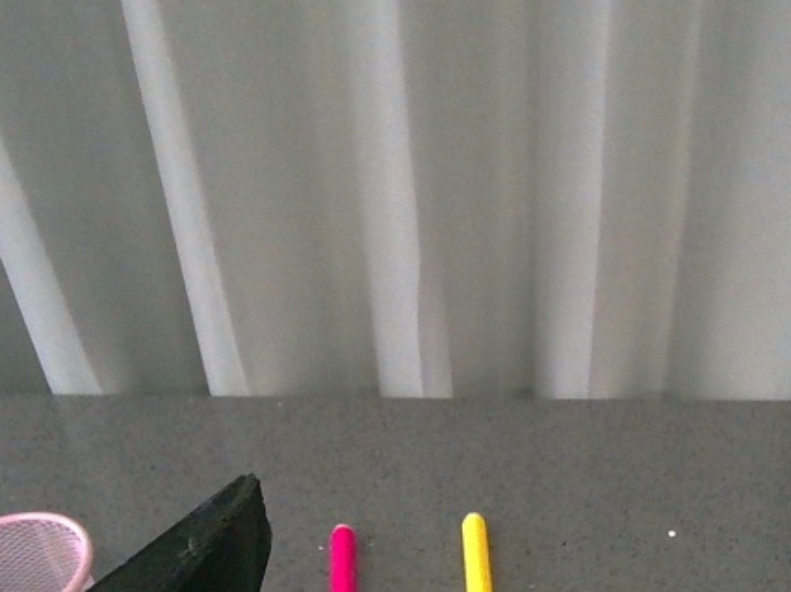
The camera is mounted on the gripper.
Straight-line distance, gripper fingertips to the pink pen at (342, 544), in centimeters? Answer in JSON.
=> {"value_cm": 41.4}
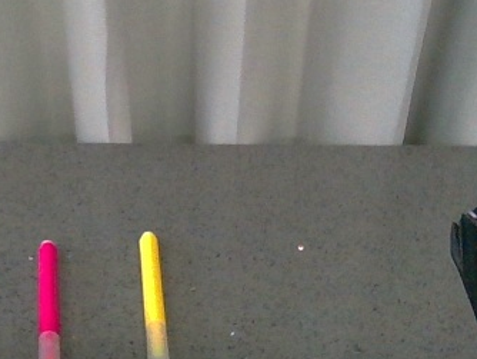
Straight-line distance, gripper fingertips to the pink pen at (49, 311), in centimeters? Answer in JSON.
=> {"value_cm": 37.3}
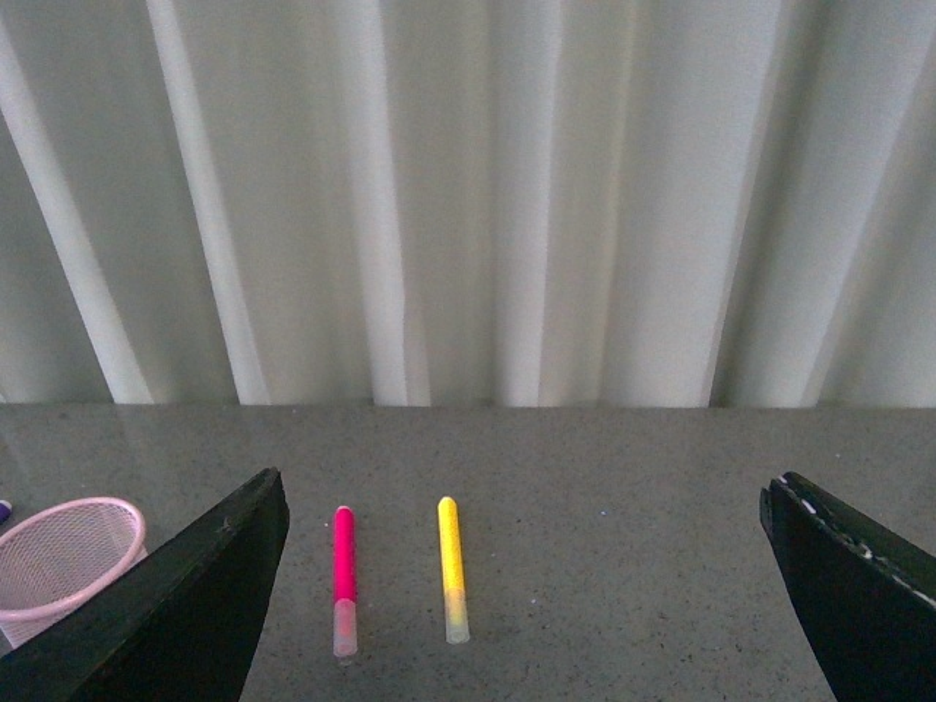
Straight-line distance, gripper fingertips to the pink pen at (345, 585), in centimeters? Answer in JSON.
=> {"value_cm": 37.0}
